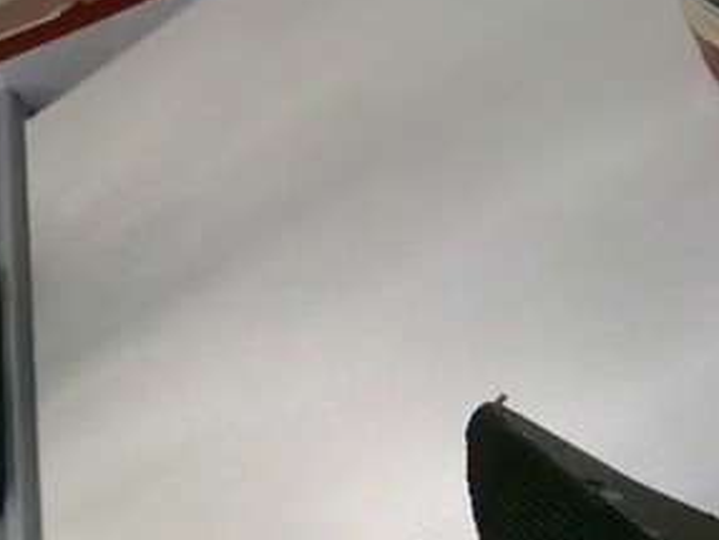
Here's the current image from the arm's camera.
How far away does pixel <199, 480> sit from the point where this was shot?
about 45 cm
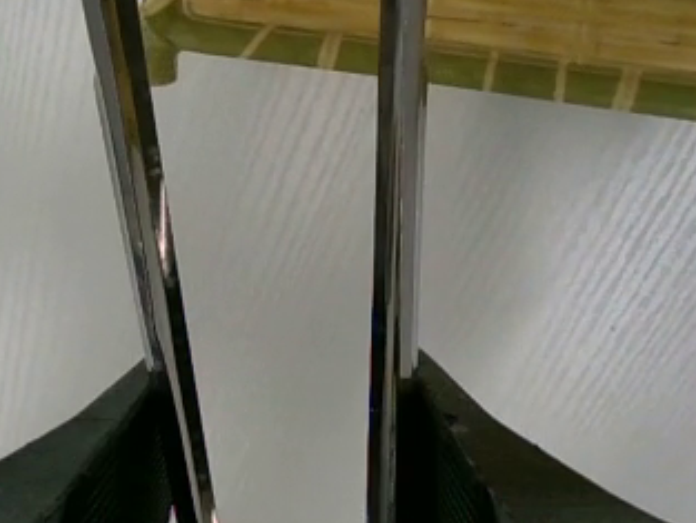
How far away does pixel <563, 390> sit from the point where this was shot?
about 25 cm
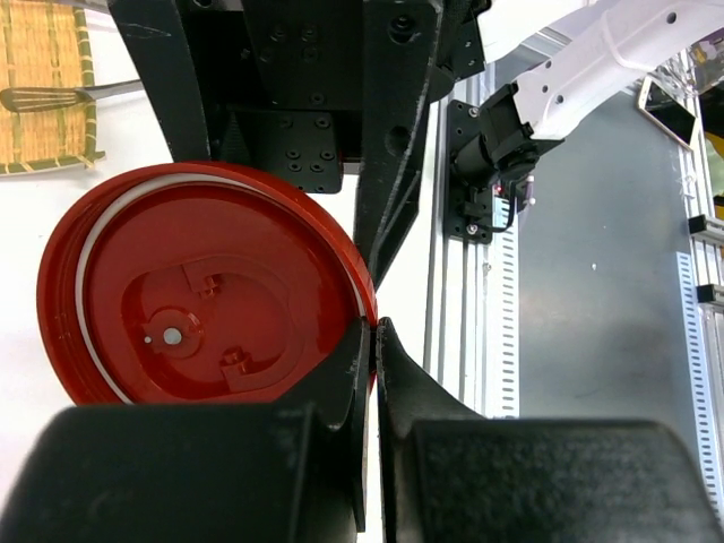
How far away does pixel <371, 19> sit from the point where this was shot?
about 12 cm
